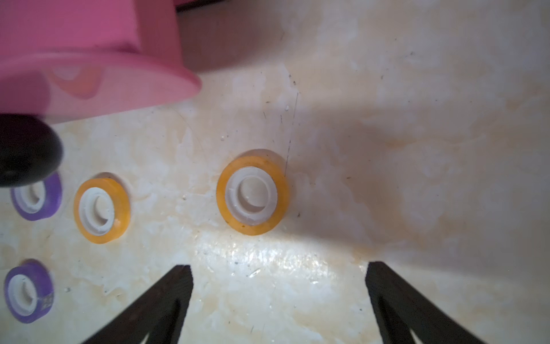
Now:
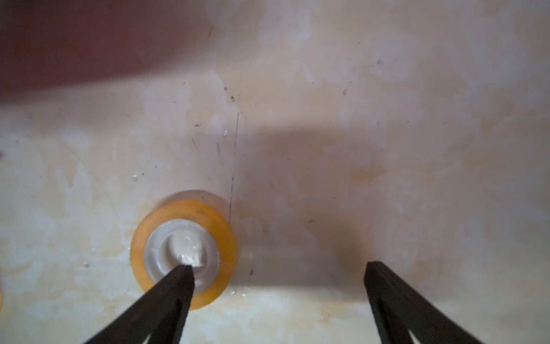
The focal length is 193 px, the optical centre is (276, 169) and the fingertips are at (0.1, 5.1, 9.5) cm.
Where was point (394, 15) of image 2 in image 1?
[427, 15]
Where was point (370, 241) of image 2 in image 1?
[398, 198]
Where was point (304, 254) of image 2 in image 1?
[342, 204]
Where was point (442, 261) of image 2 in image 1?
[465, 220]
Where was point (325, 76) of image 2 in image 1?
[366, 65]
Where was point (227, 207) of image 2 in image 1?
[284, 163]
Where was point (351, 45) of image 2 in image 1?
[388, 40]
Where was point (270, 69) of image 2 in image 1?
[324, 61]
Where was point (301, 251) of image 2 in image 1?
[339, 202]
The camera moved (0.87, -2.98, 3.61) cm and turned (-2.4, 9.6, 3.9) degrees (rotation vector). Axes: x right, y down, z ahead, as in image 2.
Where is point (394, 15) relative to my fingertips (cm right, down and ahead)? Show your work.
Same point in image 1: (427, 15)
Lens distortion: small
Corrected for the turn = (427, 15) rotated by (2.4, -9.6, -3.9) degrees = (375, 10)
Shift in x = 375 − 394 = -19 px
Pixels from centre = 375 − 276 = 99 px
Depth = (focal length × move right − pixels from centre × move ahead) / shift = (193 × 0.87 − 99 × 3.61) / (-19) = (167.91 − 357.39) / (-19) = -189.48 / (-19) = 10.0 cm
Right of the camera ≈ 6.1 cm
Down from the camera ≈ -7.4 cm
From the fingertips = (right, down, depth) − fingertips = (6.1, -7.4, 10.0) − (0.1, 5.1, 9.5) = (6.0, -12.5, 0.5) cm
If I closed now, would that point be between the fingertips? no
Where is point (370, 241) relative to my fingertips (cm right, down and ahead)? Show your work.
Same point in image 1: (398, 198)
Lens distortion: small
Corrected for the turn = (398, 198) rotated by (2.4, -9.6, -3.9) degrees = (358, 181)
Shift in y = 181 − 241 = -60 px
Pixels from centre = 181 − 169 = 12 px
Depth = (focal length × move down − pixels from centre × move ahead) / shift = (193 × (-2.98) − 12 × 3.61) / (-60) = (-575.14 − 43.32) / (-60) = -618.46 / (-60) = 10.3 cm
Right of the camera ≈ 5.0 cm
Down from the camera ≈ 3.6 cm
From the fingertips = (right, down, depth) − fingertips = (5.0, 3.6, 10.3) − (0.1, 5.1, 9.5) = (4.9, -1.5, 0.8) cm
If I closed now, would that point be between the fingertips? maybe
